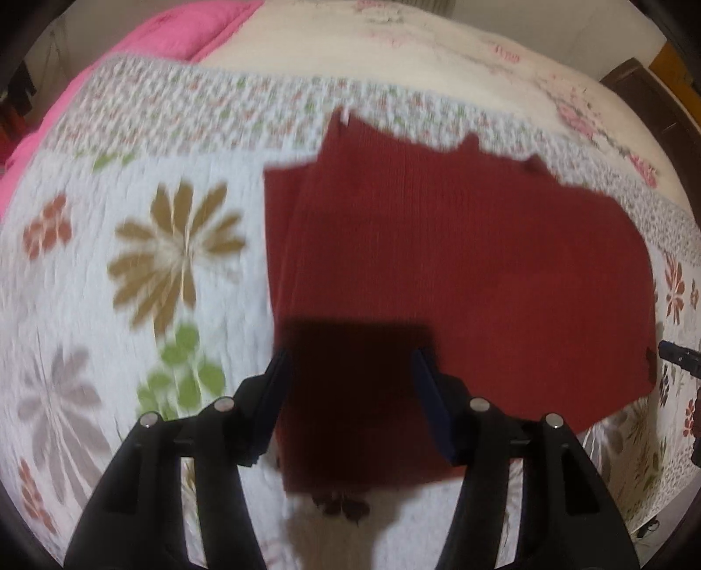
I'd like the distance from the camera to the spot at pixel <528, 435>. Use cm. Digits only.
6.5

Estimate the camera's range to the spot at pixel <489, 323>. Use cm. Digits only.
18.8

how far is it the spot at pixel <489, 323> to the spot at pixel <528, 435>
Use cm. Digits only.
13.5

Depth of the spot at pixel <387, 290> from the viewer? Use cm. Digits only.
18.3

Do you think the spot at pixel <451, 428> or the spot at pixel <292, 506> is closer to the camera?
spot at pixel <451, 428>

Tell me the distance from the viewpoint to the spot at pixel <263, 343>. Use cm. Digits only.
17.8

